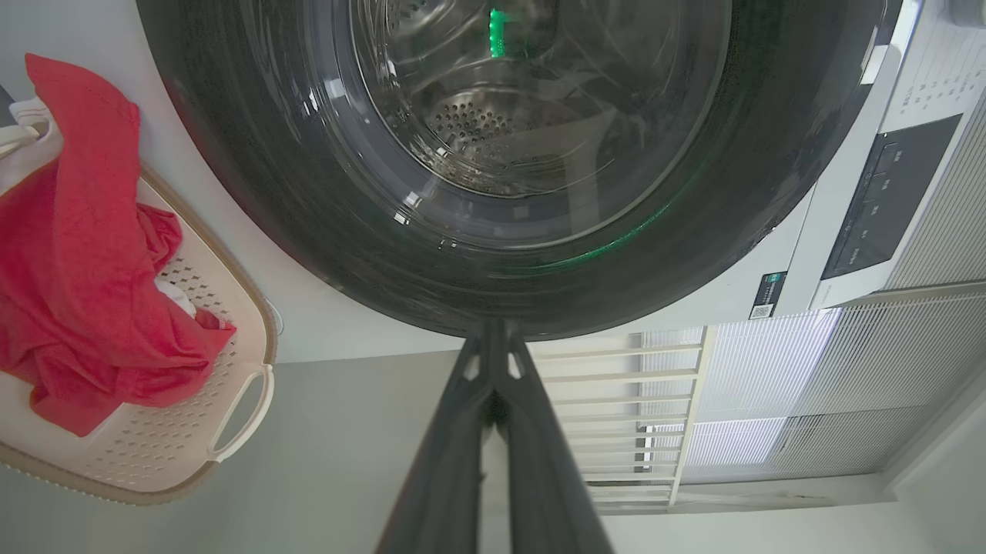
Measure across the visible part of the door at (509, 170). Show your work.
True span ≈ 47.2 cm
Opposite edges: (213, 170), (823, 170)
Apparent span = 823 − 213 = 610 px
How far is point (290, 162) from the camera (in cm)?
30.0
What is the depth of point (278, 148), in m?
0.292
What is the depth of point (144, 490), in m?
0.297
